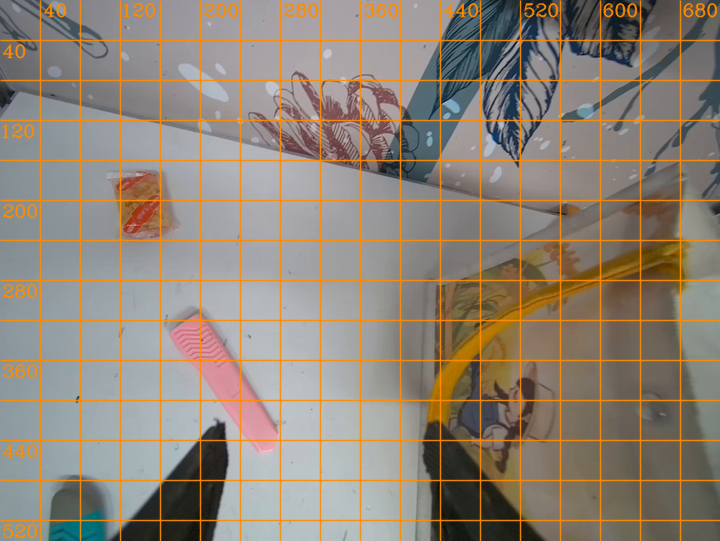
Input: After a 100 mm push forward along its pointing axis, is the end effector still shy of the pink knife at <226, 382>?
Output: yes
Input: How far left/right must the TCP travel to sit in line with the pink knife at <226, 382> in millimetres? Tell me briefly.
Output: 92 mm left or so.
